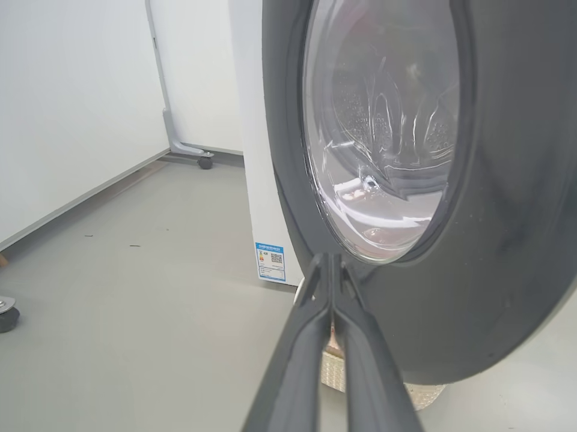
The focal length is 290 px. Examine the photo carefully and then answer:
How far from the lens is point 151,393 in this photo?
0.452 m

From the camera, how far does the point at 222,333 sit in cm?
54.6

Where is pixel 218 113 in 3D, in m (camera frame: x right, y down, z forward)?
(-0.263, -0.391, 1.184)

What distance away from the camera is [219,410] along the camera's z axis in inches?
17.40

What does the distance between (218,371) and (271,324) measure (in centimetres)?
12.4

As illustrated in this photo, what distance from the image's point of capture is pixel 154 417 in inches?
16.77

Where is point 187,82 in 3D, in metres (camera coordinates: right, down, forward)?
(-0.369, -0.493, 1.155)

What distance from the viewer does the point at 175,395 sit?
45.2cm

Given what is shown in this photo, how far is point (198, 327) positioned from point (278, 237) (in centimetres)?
22.2

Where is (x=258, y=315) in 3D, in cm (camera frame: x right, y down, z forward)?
(-5.7, 19.7, 58.3)

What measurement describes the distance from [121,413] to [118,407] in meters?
0.012

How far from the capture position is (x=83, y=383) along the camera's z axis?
0.451 metres

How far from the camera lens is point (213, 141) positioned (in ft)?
4.148

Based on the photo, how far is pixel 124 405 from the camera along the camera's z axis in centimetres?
43.5

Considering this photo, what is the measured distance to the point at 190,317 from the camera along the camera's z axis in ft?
1.854
